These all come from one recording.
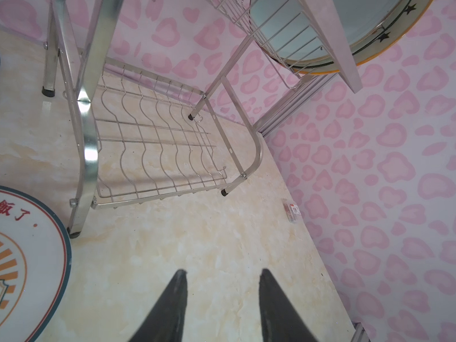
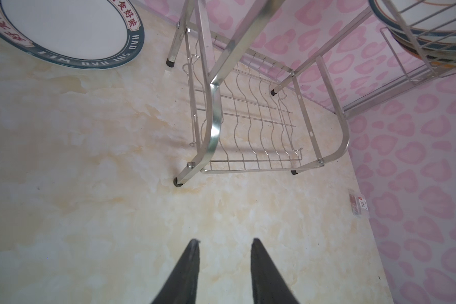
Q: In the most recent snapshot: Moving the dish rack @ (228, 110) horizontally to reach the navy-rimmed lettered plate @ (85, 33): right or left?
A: Left.
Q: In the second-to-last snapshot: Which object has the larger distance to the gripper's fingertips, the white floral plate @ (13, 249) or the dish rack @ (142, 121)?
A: The dish rack.
